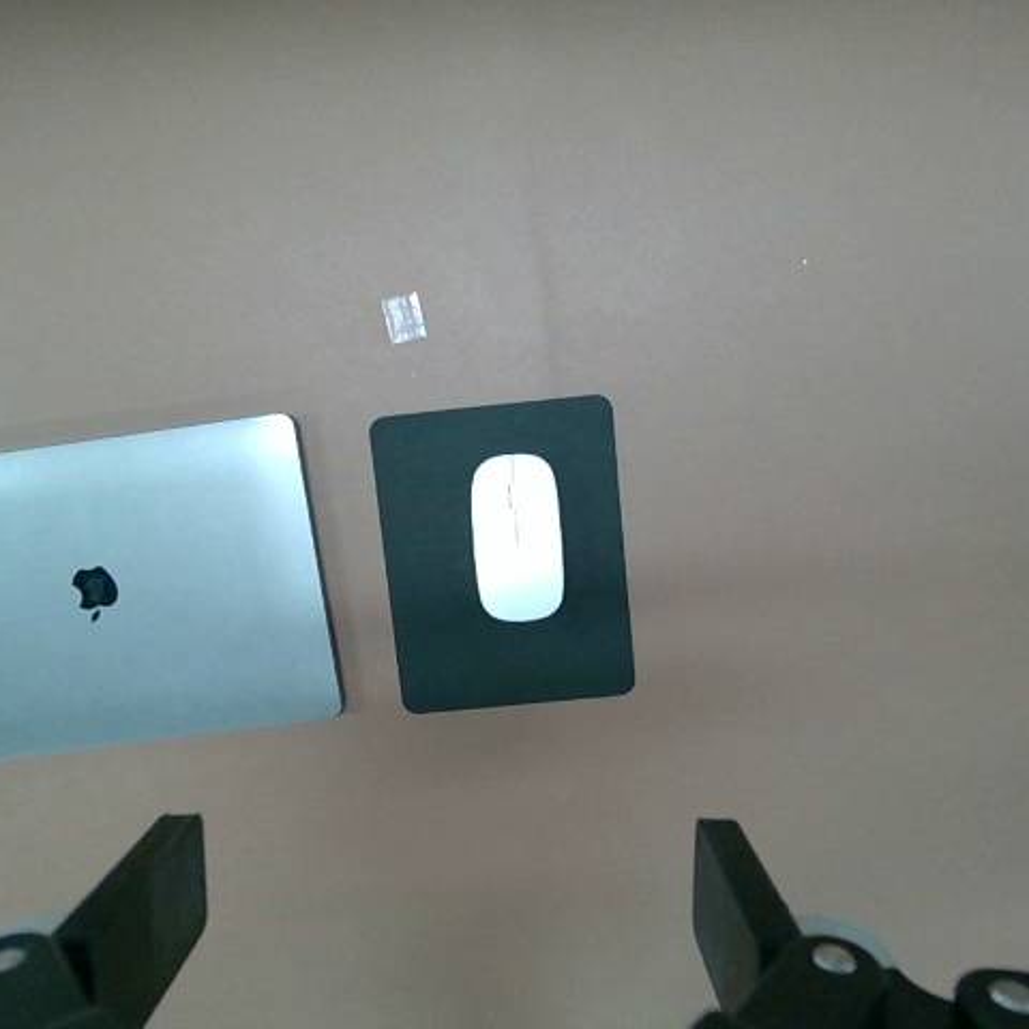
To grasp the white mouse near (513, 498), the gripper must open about 6 centimeters.
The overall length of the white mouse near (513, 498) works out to 11 centimeters.
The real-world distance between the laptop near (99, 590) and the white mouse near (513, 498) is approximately 29 centimeters.
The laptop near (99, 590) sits 57 centimeters from the camera.
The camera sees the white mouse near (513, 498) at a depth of 56 centimeters.
